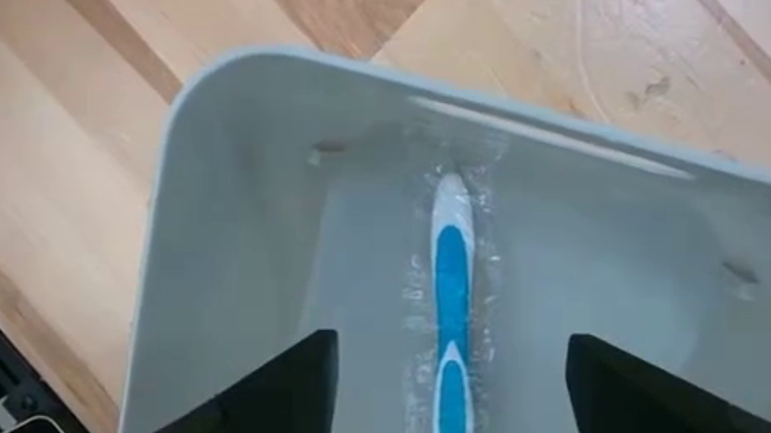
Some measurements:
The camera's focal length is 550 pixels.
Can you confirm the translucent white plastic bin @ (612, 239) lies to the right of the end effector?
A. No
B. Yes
B
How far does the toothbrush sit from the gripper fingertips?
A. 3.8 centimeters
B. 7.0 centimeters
B
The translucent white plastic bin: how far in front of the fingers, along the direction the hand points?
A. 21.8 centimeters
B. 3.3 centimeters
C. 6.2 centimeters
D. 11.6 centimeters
C
